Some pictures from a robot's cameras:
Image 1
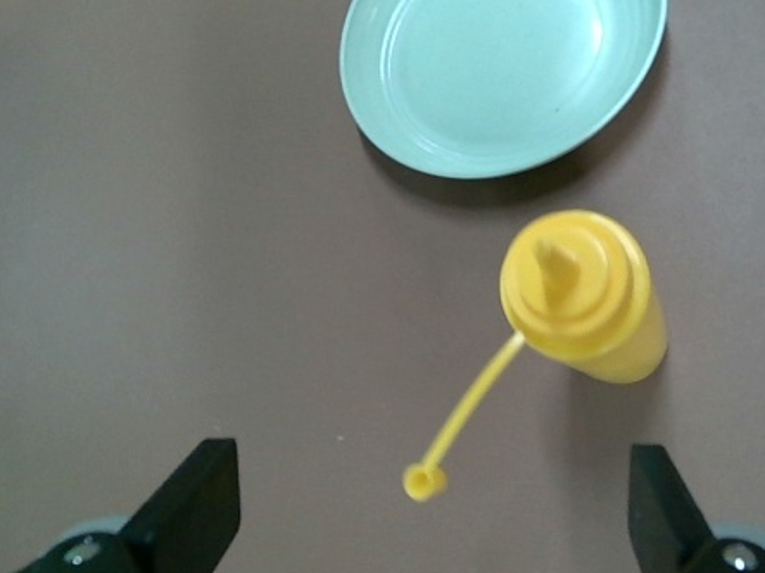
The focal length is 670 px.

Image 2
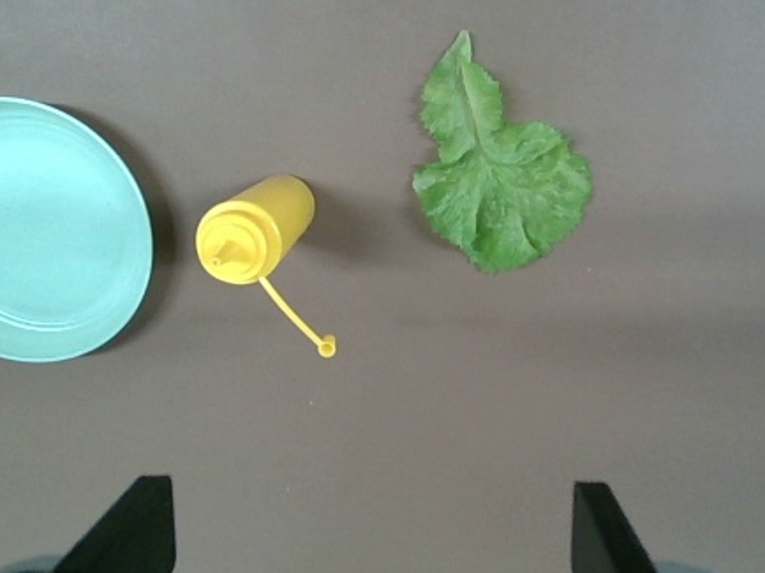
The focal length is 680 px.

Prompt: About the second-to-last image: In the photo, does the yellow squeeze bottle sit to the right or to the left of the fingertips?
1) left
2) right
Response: 2

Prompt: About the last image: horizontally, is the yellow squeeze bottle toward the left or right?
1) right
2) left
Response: 2

